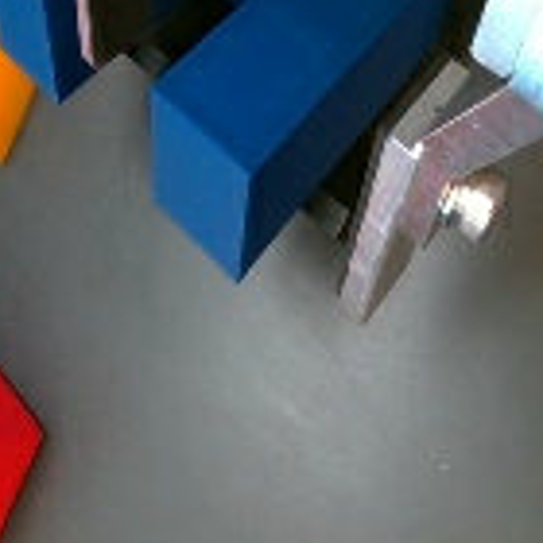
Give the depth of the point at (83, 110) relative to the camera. 25.5 cm
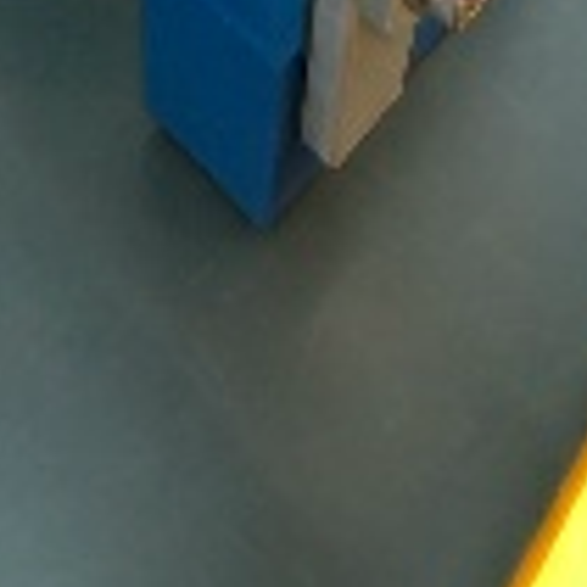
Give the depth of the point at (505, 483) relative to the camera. 14.0 cm
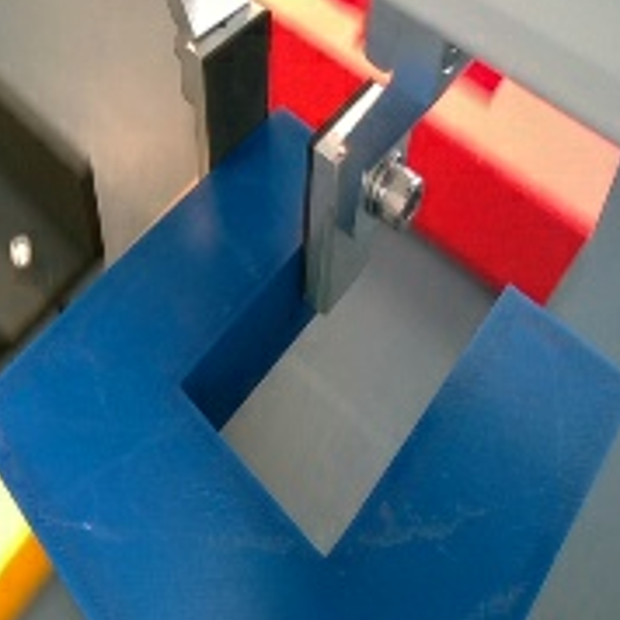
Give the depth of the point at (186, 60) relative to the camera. 14.1 cm
